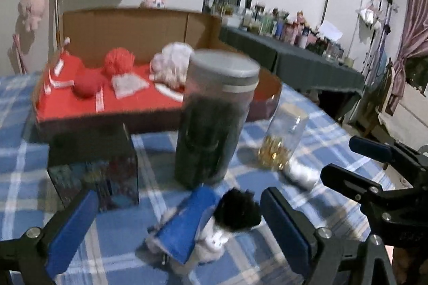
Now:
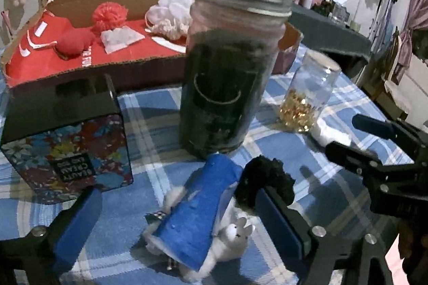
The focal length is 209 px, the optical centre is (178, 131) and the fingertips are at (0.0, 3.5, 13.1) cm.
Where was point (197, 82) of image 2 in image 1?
[188, 133]
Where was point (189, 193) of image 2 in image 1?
[179, 211]
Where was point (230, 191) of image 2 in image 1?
[209, 211]
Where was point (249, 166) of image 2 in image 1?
[225, 195]
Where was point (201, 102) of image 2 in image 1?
[190, 148]
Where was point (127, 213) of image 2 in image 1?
[134, 225]
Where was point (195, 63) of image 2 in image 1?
[187, 120]
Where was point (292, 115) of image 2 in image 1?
[268, 156]
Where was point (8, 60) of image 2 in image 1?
[37, 98]
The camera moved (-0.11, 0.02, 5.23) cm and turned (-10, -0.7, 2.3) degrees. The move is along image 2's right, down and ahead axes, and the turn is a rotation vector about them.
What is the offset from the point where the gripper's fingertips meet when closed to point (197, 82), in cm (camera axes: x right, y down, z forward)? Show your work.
Same point in image 1: (188, 133)
Lens distortion: too large to triangulate
Estimated depth ≈ 12.2 cm
Right of the camera = (x - centre x) · depth / focal length = (197 - 178) · 12.2 / 209 = 1.1 cm
Down from the camera = (y - centre y) · depth / focal length = (82 - 131) · 12.2 / 209 = -2.9 cm
From the fingertips = (right, down, depth) - fingertips = (1.1, -2.9, 12.2) - (0.0, 3.5, 13.1) = (1.1, -6.4, -0.9) cm
Between the fingers? no
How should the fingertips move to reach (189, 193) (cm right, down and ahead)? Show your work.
Same point in image 1: (179, 211)
Lens distortion: too large to triangulate
Estimated depth ≈ 11.1 cm
Right of the camera = (x - centre x) · depth / focal length = (189 - 178) · 11.1 / 209 = 0.6 cm
Down from the camera = (y - centre y) · depth / focal length = (193 - 131) · 11.1 / 209 = 3.3 cm
From the fingertips = (right, down, depth) - fingertips = (0.6, 3.3, 11.1) - (0.0, 3.5, 13.1) = (0.6, -0.2, -2.0) cm
Between the fingers? yes
